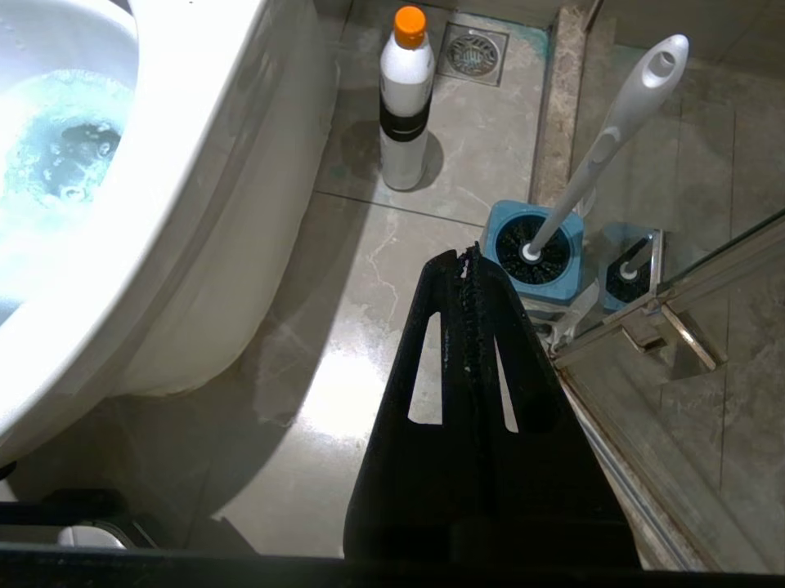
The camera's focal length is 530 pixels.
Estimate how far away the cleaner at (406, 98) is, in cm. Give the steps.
True span ~ 5.6 cm
Edge pixels: (379, 97), (431, 99)
Apparent span = sqrt((431 - 379)**2 + (99 - 97)**2) = 52 px
Depth = focal length * true span / apparent span = 530 * 5.6 / 52 = 57.1 cm
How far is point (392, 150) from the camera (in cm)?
65.2
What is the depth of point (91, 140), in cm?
51.5
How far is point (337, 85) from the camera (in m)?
0.778
